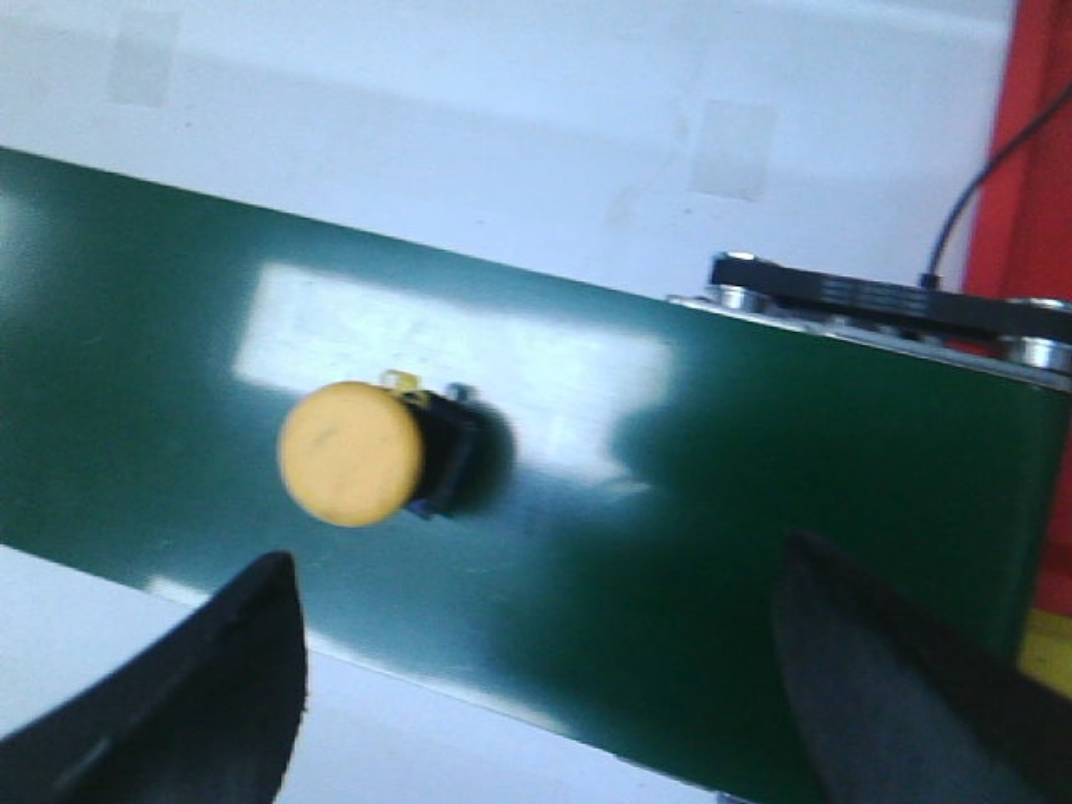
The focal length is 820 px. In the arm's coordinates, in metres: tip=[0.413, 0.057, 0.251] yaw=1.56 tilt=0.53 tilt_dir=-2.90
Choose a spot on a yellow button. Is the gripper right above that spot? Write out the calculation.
Yellow button: pixel (352, 453)
Spot straight below the gripper: (617, 553)
Error right in the image ≈ -0.050 m
Error up in the image ≈ 0.027 m
Image right, in the arm's axes = (cos(yaw), sin(yaw)) = (cos(1.56), sin(1.56)) = (0.011, 1.000)
Image up, in the arm's axes = (-sin(yaw), cos(yaw)) = (-1.000, 0.011)
Move = error right * image right + error up * image up = -0.050 * (0.011, 1.000) + 0.027 * (-1.000, 0.011) = (-0.028, -0.050) m
New position = tip + move = (0.413, 0.057) + (-0.028, -0.050) = (0.385, 0.007) m
Length of the move = sqrt((-0.028)^2 + (-0.050)^2) = 0.057 m
Lined up (within 0.02 m)? 0.057 >= 0.02, so no
